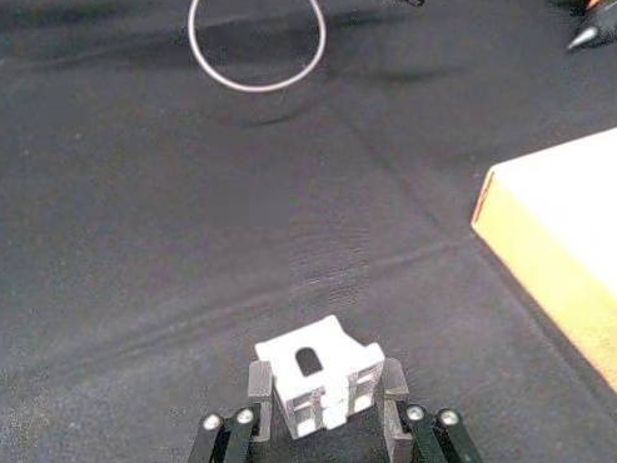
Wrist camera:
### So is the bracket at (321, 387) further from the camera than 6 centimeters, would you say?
Yes.

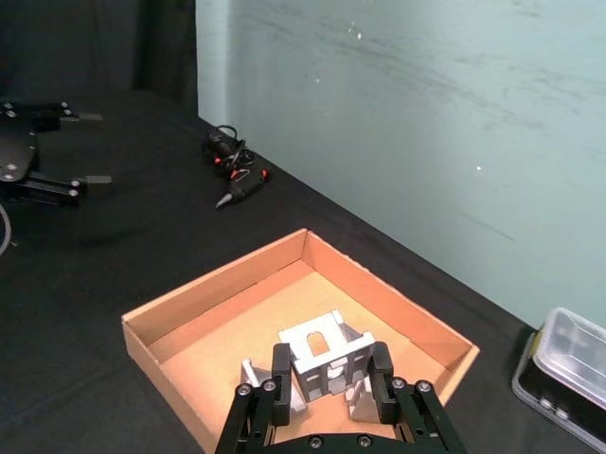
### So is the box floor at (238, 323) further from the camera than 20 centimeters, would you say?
Yes.

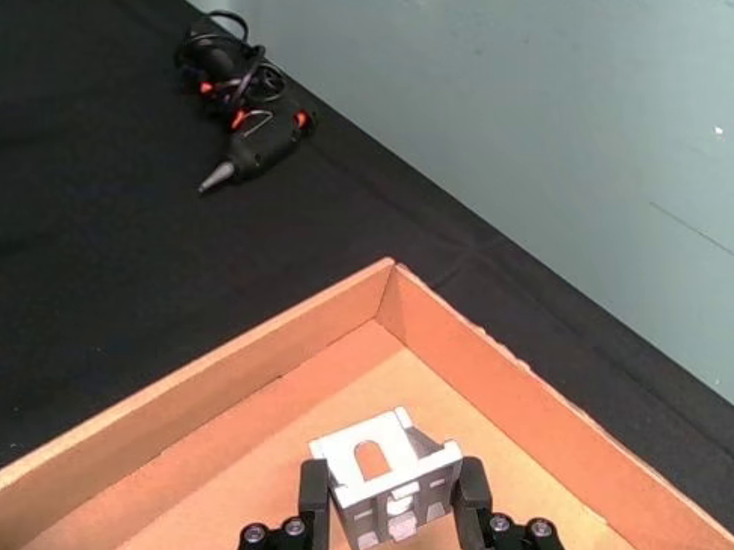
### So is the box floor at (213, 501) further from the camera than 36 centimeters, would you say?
No.

